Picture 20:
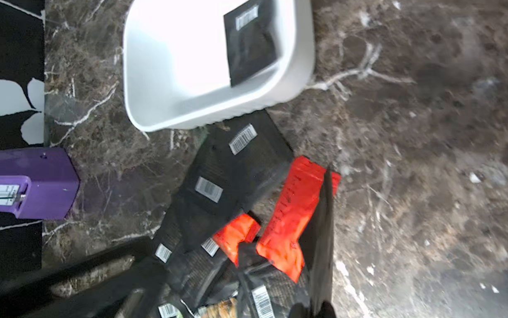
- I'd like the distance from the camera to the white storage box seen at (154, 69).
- ~39.8 centimeters
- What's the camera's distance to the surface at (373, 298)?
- ~23.9 centimeters
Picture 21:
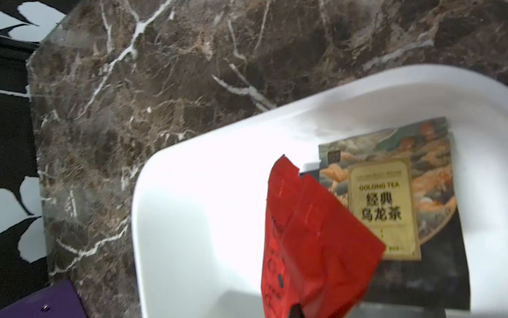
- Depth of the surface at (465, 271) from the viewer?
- ~11.8 centimeters
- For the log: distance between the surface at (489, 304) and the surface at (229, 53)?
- ~23.7 centimeters
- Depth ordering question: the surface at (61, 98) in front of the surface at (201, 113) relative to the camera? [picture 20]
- no
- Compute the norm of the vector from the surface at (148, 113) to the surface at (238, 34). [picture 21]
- ~14.2 centimeters
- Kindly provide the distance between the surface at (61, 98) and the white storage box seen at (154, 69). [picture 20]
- ~35.5 centimeters
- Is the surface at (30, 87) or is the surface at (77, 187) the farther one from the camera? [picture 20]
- the surface at (30, 87)
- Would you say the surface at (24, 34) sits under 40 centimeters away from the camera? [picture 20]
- no
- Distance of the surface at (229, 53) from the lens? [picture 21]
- ~24.2 centimeters
